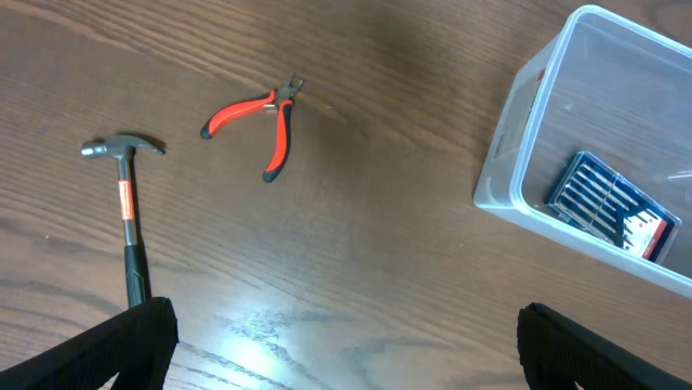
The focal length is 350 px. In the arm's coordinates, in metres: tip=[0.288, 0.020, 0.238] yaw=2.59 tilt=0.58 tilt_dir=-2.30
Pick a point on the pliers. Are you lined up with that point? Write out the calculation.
Pliers: pixel (277, 99)
Going straight down, the gripper lands at: (316, 260)
Error right in the image ≈ -0.043 m
Error up in the image ≈ 0.157 m
Image right, in the arm's axes = (cos(yaw), sin(yaw)) = (cos(2.59), sin(2.59)) = (-0.852, 0.524)
Image up, in the arm's axes = (-sin(yaw), cos(yaw)) = (-0.524, -0.852)
Move = error right · image right + error up · image up = -0.043 · (-0.852, 0.524) + 0.157 · (-0.524, -0.852) = (-0.046, -0.156) m
Goal = tip + move = (0.288, 0.020) + (-0.046, -0.156) = (0.242, -0.136) m
Length of the move = √((-0.046)² + (-0.156)²) = 0.163 m
Lined up (within 0.02 m)? 0.163 ≥ 0.02, so no
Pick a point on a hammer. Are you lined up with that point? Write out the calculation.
Hammer: pixel (119, 146)
Going straight down, the gripper lands at: (316, 260)
Error right in the image ≈ -0.185 m
Error up in the image ≈ 0.102 m
Image right, in the arm's axes = (cos(yaw), sin(yaw)) = (cos(2.59), sin(2.59)) = (-0.852, 0.524)
Image up, in the arm's axes = (-sin(yaw), cos(yaw)) = (-0.524, -0.852)
Move = error right · image right + error up · image up = -0.185 · (-0.852, 0.524) + 0.102 · (-0.524, -0.852) = (0.104, -0.184) m
Goal = tip + move = (0.288, 0.020) + (0.104, -0.184) = (0.392, -0.164) m
Length of the move = √(0.104² + (-0.184)²) = 0.211 m
Lined up (within 0.02 m)? 0.211 ≥ 0.02, so no
